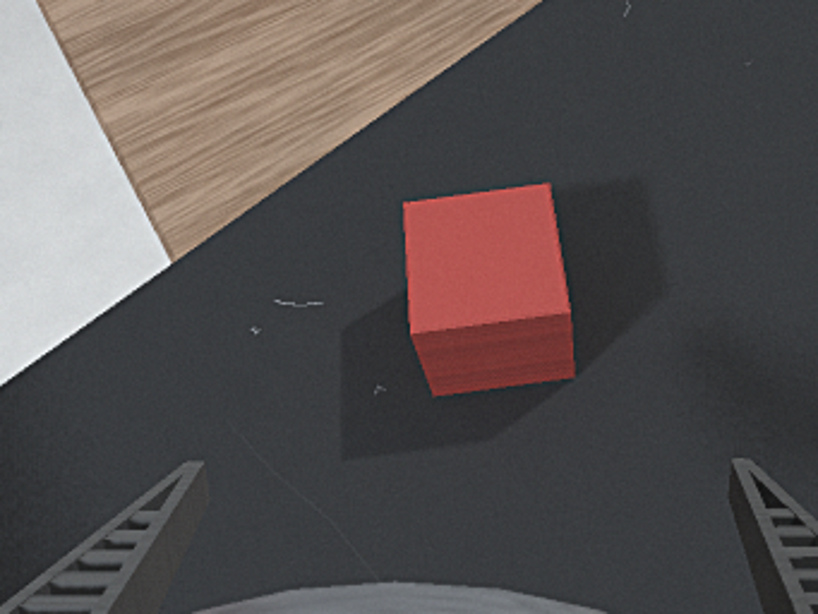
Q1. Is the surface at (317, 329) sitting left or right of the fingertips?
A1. Left

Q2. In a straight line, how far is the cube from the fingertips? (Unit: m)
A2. About 0.091 metres

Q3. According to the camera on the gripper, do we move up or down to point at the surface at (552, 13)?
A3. Up

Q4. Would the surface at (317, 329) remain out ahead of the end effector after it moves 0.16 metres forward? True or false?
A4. False

